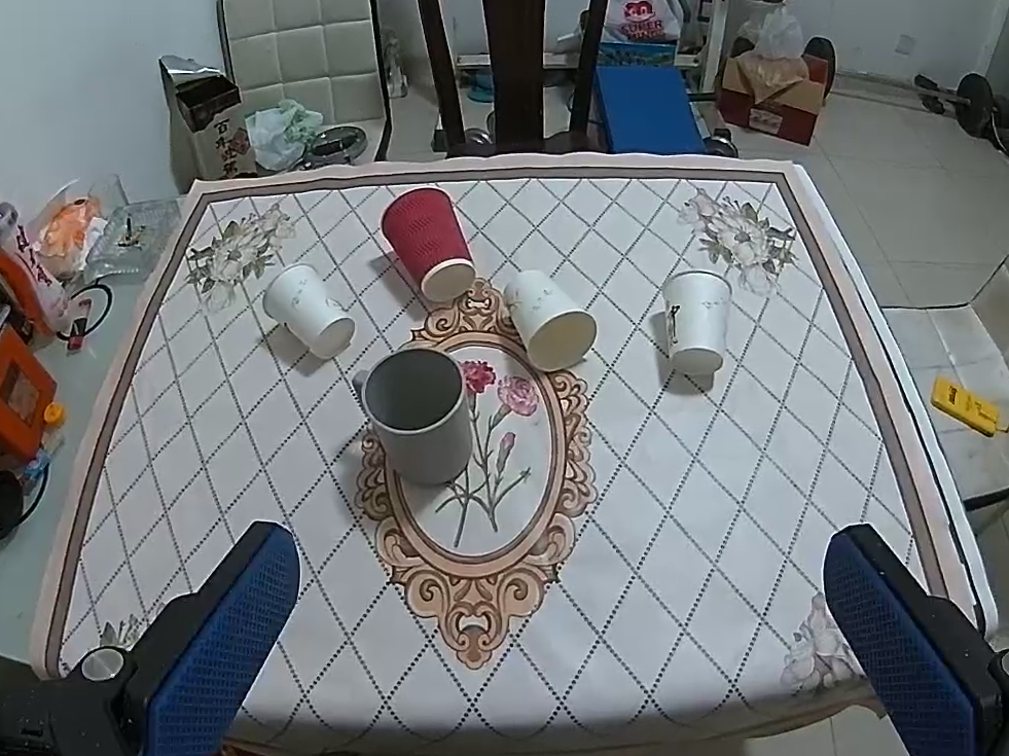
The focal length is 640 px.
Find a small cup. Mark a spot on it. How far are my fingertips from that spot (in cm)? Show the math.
Where the fingertips would meet: at (564, 521), depth ≈ 12.9 cm
Small cup: at (555, 328), depth ≈ 59.7 cm
Forward = object depth - fingertip depth = 59.7 - 12.9 = 46.8 cm
Right of the fingertips ≈ -0.4 cm
Down from the fingertips ≈ -5.4 cm
Straight-line distance = √(forward² + right² + down²) = √(46.8² + (-0.4)² + (-5.4)²) = 47.1 cm
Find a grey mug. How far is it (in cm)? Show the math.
Position in the image: (412, 397)
Edge pixels: (394, 353), (454, 477)
Apparent size = √((454 - 394)² + (477 - 353)²) = 138 px
Physical size ≈ 11.8 cm
Depth = focal length · physical size / apparent size = 640 · 11.8 / 138 = 54.7 cm
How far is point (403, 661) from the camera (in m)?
0.449
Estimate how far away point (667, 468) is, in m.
0.569
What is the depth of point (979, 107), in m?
2.387
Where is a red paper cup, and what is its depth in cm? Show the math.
Position in the image: (419, 225)
Edge pixels: (402, 263), (460, 227)
Apparent size = √((460 - 402)² + (263 - 227)²) = 68 px
Physical size ≈ 7.3 cm
Depth = focal length · physical size / apparent size = 640 · 7.3 / 68 = 68.7 cm
